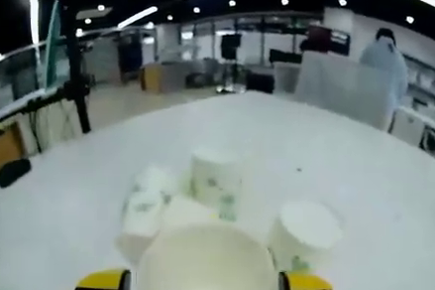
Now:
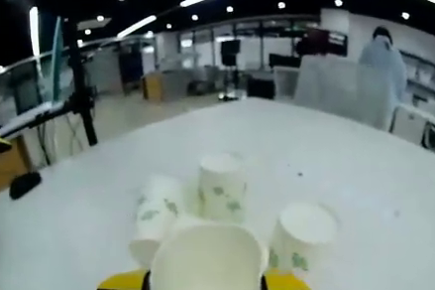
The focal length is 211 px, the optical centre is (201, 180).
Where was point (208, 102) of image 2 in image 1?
[206, 95]
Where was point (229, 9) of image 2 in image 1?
[231, 3]
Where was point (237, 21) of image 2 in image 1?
[239, 15]
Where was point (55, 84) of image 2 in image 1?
[50, 71]
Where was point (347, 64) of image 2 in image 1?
[348, 63]
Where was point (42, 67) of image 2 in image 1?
[40, 54]
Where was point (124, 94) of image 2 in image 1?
[122, 84]
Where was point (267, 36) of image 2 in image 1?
[268, 31]
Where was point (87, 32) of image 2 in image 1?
[87, 21]
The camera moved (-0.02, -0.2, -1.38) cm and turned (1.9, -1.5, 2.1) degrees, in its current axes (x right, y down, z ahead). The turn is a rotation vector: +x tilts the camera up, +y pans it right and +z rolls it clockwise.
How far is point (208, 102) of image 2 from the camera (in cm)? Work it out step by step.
In image 1: (206, 95)
Lens distortion: small
Corrected for the turn = (206, 95) rotated by (-1.9, 1.5, -2.1) degrees = (208, 103)
Shift in y = 103 − 102 = 1 px, too small to triangulate
Estimated depth ≈ 439.6 cm
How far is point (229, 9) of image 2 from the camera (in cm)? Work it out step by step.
In image 1: (231, 3)
Lens distortion: too large to triangulate
Estimated depth ≈ 403.5 cm
